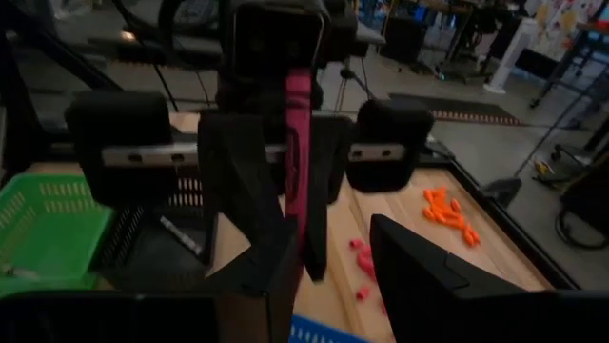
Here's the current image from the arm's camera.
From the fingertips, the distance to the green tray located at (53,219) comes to 16.6 inches.
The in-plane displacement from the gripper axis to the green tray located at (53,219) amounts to 12.7 inches to the left and 5.1 inches down.
